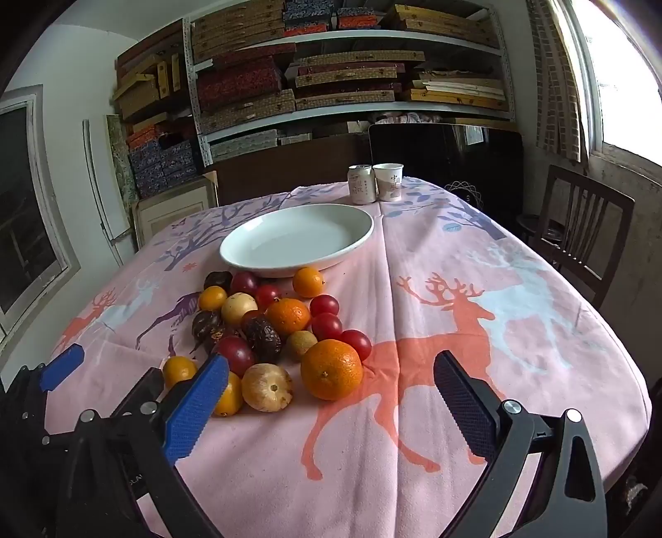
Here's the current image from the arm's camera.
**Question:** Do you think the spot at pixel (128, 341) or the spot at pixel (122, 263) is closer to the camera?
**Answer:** That would be the spot at pixel (128, 341).

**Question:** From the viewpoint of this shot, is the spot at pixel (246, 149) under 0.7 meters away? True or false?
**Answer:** false

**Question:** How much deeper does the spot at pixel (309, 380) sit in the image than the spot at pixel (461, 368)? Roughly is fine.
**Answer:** Approximately 0.09 meters.

